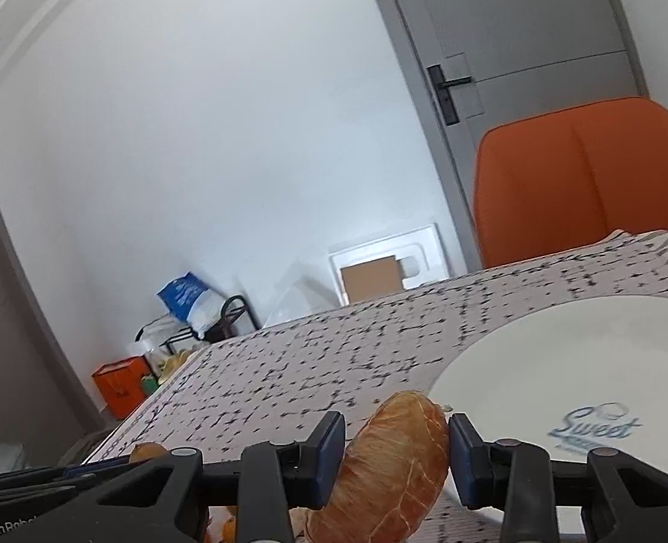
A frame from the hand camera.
Locate a white plate and estimate the distance from the camera (centimeters).

(x=627, y=349), 25cm

From the camera's point of view, which is nearer: point (x=366, y=181) or point (x=110, y=443)?

Point (x=110, y=443)

